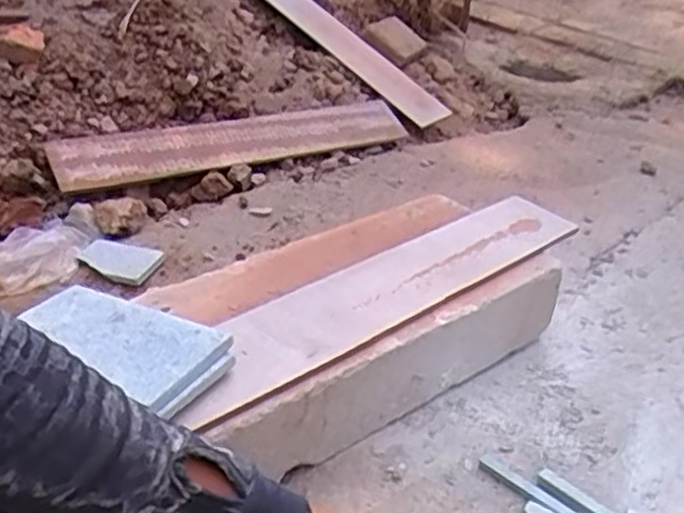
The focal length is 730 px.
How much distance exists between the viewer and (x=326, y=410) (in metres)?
0.622

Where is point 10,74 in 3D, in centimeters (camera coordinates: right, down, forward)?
(-50.4, -27.6, 110.3)

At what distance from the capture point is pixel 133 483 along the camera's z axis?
14.84 inches

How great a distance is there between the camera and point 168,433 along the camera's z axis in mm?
396

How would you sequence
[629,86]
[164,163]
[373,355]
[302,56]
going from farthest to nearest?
1. [629,86]
2. [302,56]
3. [164,163]
4. [373,355]

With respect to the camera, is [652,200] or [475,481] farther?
[652,200]

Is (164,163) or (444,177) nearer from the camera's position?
(164,163)

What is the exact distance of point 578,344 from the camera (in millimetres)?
851

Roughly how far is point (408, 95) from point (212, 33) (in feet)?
1.279

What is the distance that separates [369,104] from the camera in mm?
1347

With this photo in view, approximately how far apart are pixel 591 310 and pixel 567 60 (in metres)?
1.003

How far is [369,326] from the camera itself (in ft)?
2.135

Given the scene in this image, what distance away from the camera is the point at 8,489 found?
349 mm

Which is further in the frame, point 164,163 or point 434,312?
point 164,163

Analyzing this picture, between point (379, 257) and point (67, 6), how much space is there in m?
0.828

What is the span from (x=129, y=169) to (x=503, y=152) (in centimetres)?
68.4

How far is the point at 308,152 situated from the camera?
3.927 ft

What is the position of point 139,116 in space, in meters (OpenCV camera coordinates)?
(-0.322, -0.221, 1.152)

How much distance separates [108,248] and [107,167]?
16.2 centimetres

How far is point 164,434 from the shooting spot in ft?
1.288

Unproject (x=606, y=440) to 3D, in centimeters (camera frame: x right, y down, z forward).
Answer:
(26.0, 18.0, 71.2)

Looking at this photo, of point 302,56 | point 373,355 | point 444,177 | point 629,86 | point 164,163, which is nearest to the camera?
point 373,355

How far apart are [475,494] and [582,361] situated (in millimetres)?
260
